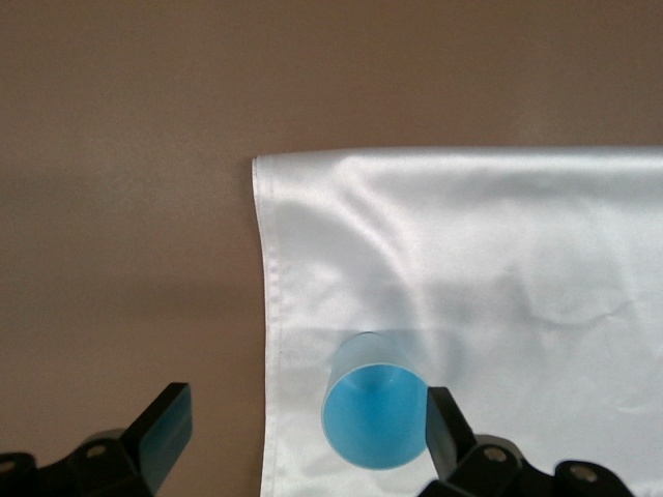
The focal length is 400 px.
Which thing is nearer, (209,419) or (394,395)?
(394,395)

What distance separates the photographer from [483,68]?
30.9 cm

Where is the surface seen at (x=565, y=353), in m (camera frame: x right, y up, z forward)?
(0.195, -0.085, 0.338)

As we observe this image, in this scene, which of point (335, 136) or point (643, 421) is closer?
point (335, 136)

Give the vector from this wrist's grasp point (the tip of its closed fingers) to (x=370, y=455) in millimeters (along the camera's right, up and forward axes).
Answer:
(35, -76, 108)

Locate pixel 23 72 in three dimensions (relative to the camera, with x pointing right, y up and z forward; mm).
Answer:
(-244, 141, 313)

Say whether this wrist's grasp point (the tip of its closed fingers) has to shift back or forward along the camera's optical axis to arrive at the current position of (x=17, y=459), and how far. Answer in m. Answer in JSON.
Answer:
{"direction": "back", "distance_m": 0.065}

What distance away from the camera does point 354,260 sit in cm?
32.3

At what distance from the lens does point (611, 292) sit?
1.081ft

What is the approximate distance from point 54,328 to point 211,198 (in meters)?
0.180

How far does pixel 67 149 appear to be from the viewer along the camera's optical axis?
321 mm

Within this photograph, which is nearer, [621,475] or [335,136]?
[335,136]

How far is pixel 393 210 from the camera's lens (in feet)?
1.028

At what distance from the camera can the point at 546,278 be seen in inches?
12.89

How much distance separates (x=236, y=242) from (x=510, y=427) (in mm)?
283

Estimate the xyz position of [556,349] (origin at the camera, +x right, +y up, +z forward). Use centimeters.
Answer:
(18.8, -8.2, 33.7)

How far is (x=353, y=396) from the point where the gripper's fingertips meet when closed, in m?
0.176

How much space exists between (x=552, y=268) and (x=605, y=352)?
0.089 meters

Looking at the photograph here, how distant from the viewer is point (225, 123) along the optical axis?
1.039 feet

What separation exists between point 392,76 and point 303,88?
70 mm

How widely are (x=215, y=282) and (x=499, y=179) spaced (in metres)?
0.243

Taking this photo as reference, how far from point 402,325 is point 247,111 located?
214mm

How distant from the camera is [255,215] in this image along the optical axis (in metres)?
0.327

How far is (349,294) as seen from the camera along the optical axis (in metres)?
0.330

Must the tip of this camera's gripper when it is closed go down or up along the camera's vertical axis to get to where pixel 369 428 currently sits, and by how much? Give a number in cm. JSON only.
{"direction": "down", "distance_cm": 6.8}
